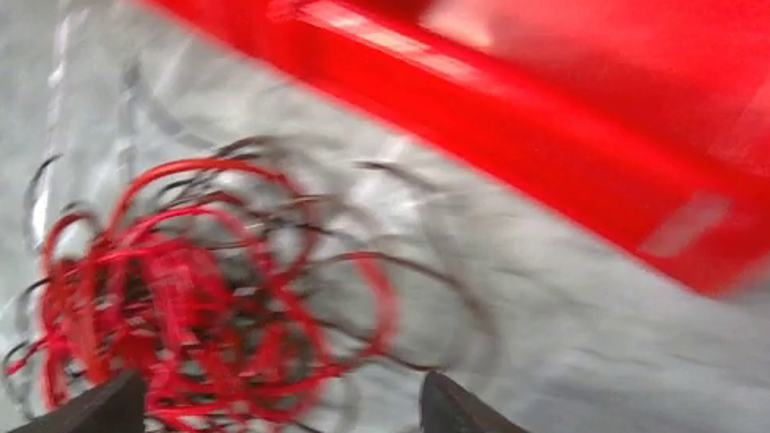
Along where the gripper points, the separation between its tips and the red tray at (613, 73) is 5.9 centimetres.
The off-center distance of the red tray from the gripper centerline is 8.0 centimetres right.
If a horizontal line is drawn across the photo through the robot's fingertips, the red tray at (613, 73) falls above it.
